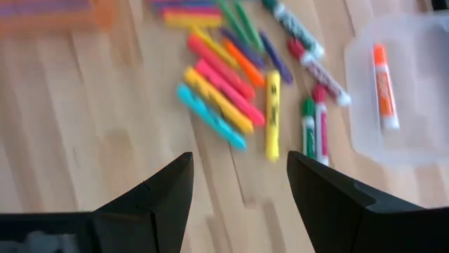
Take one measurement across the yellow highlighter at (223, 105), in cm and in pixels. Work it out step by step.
Real size ≈ 12.2 cm
Opposite edges: (185, 71), (252, 131)
Size in pixels = √((252 - 185)² + (131 - 71)²) = 90 px
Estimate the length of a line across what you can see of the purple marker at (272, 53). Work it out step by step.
Real size ≈ 8.7 cm
Opposite edges: (259, 31), (291, 83)
Size in pixels = √((291 - 259)² + (83 - 31)²) = 61 px
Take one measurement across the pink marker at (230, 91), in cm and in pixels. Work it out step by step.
Real size ≈ 12.2 cm
Opposite edges: (198, 62), (264, 123)
Size in pixels = √((264 - 198)² + (123 - 62)²) = 90 px
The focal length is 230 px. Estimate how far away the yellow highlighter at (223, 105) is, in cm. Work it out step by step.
Depth = focal length · real size / size in pixels = 230 · 12.2 / 90 = 31.2 cm
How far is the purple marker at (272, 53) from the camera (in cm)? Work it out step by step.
Depth = focal length · real size / size in pixels = 230 · 8.7 / 61 = 32.8 cm
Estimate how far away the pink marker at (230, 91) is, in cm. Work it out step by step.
Depth = focal length · real size / size in pixels = 230 · 12.2 / 90 = 31.2 cm
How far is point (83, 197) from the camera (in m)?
0.309
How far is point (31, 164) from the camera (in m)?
0.305
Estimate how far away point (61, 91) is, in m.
0.310
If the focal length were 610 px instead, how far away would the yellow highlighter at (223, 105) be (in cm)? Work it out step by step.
Depth = focal length · real size / size in pixels = 610 · 12.2 / 90 = 82.7 cm
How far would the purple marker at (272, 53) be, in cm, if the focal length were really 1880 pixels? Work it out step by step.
Depth = focal length · real size / size in pixels = 1880 · 8.7 / 61 = 268.1 cm
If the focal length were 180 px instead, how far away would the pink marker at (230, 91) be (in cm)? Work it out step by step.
Depth = focal length · real size / size in pixels = 180 · 12.2 / 90 = 24.4 cm
